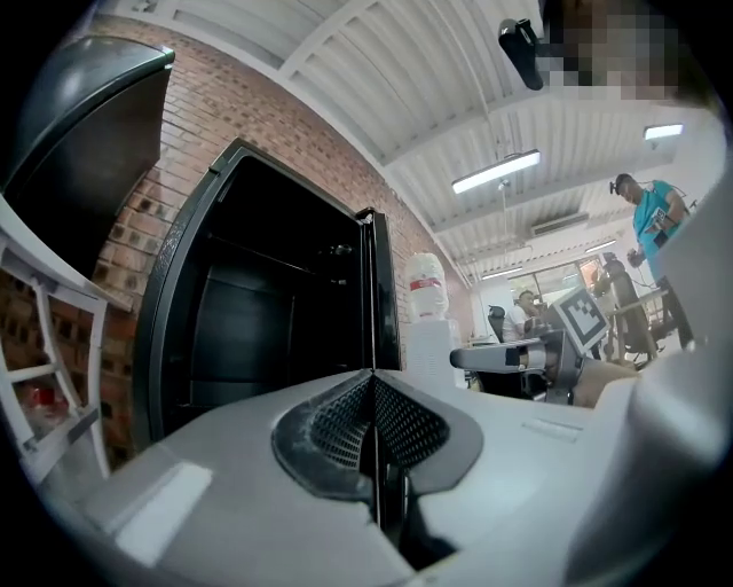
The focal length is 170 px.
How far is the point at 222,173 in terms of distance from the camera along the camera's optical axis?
0.187m

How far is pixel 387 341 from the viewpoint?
33.0 cm

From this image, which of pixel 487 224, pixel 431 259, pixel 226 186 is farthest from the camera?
pixel 487 224

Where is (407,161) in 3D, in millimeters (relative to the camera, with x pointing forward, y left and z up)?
(1873, -495, 1629)

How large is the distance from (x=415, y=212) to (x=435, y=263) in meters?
1.619

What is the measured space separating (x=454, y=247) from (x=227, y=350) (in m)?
4.434

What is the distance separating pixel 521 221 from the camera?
9.335ft

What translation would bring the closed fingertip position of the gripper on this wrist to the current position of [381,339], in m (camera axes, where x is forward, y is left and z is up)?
(0.218, -0.019, -0.045)

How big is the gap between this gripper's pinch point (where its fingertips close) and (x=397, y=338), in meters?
0.238

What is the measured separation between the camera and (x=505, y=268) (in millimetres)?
4516

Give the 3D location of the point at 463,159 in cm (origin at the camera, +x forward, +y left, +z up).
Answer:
(184.2, -128.7, 175.4)

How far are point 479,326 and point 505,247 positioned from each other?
240.0 centimetres

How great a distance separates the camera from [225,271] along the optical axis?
411mm

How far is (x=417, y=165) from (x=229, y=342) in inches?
103.99

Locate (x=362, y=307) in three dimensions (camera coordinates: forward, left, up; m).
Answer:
(0.367, 0.012, -0.039)

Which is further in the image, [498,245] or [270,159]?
[498,245]

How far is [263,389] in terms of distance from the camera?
423 mm

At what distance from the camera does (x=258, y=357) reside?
1.432 feet

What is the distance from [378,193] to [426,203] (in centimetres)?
152.4

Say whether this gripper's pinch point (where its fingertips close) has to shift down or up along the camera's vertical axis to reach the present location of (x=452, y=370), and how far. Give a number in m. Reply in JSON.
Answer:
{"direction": "down", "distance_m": 0.365}

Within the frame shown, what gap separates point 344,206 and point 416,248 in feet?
5.791

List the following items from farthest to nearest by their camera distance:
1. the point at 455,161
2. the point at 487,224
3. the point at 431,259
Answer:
the point at 487,224, the point at 455,161, the point at 431,259

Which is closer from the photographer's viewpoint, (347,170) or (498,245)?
(347,170)

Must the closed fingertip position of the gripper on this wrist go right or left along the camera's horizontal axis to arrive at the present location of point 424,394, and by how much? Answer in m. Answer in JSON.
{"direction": "right", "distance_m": 0.019}

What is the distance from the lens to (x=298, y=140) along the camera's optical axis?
0.841m

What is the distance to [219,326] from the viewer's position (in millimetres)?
373
